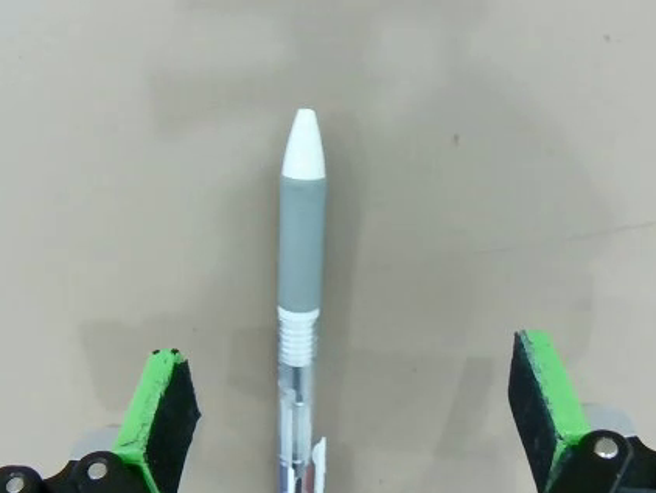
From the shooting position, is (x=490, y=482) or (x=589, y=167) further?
(x=490, y=482)

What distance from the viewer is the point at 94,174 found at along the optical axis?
0.141 metres

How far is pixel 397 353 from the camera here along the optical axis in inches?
6.42

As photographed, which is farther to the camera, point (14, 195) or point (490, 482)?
point (490, 482)

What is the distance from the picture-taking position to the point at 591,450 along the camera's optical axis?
0.297 feet

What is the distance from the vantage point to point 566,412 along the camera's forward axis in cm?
10.4

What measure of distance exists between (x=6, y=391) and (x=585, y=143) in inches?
7.66

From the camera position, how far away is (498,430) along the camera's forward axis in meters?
0.175

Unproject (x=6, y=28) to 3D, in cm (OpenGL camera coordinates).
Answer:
(-8.7, 5.7, -12.6)

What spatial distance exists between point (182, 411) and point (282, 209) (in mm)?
55

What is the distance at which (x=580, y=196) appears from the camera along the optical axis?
0.495 ft

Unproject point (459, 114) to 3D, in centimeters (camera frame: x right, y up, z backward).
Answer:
(3.4, 3.4, -14.2)

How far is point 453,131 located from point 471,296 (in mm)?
48

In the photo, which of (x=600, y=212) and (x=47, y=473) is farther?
(x=47, y=473)

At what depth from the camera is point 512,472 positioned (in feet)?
0.599

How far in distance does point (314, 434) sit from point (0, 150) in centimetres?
12.6

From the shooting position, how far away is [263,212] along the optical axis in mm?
147
